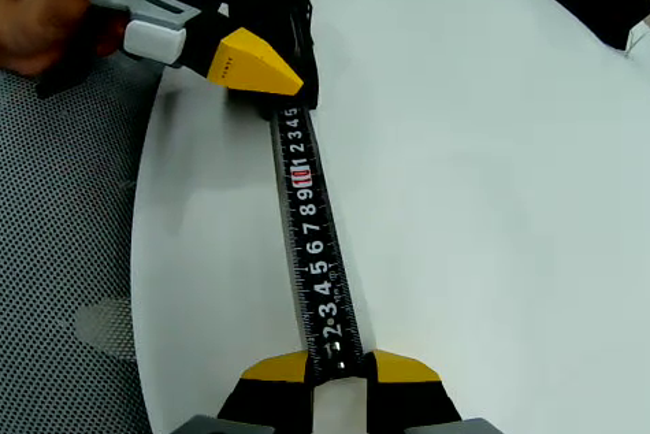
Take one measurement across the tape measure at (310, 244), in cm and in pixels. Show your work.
True size: about 2.2 cm
Endpoints: (288, 249), (336, 240)
Size in the image = sqrt((336 - 288)^2 + (249 - 240)^2) = 49 px
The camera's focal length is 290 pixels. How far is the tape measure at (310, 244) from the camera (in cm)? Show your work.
Depth = focal length * true size / size in the image = 290 * 2.2 / 49 = 13.0 cm
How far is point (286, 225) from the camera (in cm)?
13.6
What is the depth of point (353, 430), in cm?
11.0
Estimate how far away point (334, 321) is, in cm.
11.2
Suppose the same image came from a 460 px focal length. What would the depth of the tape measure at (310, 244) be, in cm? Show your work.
Depth = focal length * true size / size in the image = 460 * 2.2 / 49 = 20.7 cm
